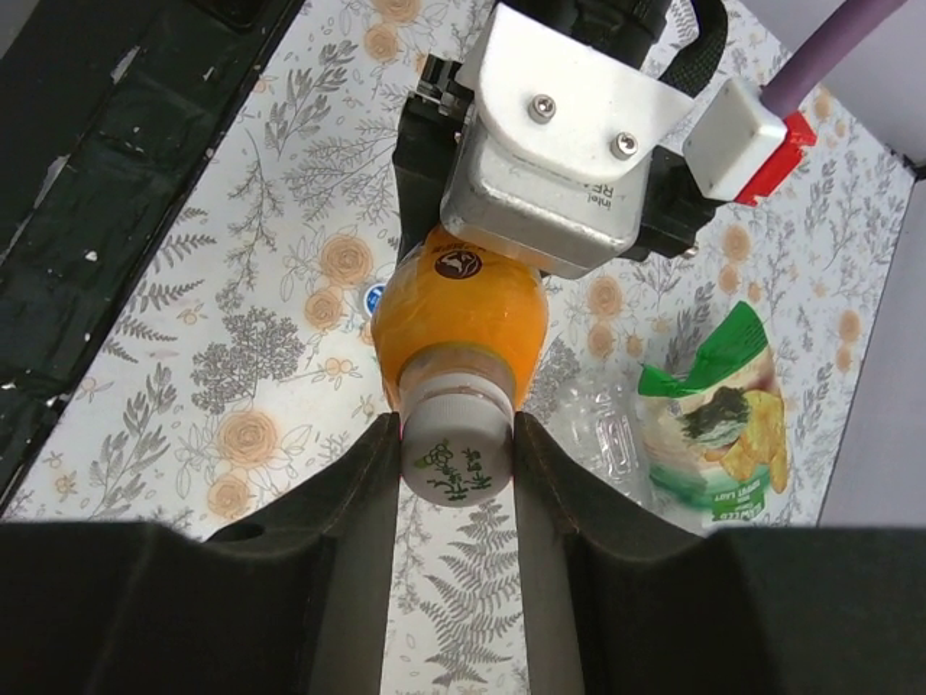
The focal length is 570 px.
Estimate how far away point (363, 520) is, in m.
0.09
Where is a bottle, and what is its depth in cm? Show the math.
Location: (457, 329)
Edges: (376, 350), (528, 387)
Apparent size = sqrt((528 - 376)^2 + (387 - 350)^2) = 156 px
Physical size ≈ 4.7 cm
Distance = focal length * physical size / apparent size = 570 * 4.7 / 156 = 17.2 cm
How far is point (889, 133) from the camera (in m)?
0.75
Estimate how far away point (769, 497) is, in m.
0.47
